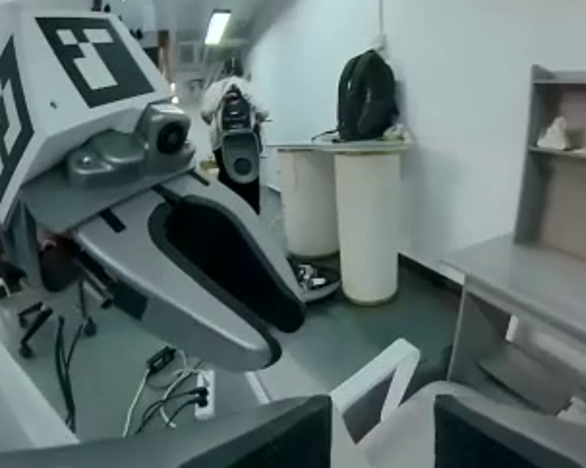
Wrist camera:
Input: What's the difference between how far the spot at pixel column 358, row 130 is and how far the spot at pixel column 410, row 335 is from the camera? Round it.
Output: 0.4 m.
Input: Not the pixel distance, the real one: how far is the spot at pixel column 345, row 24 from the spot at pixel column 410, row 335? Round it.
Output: 2.0 m.
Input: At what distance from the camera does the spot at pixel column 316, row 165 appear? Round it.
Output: 1.7 m.
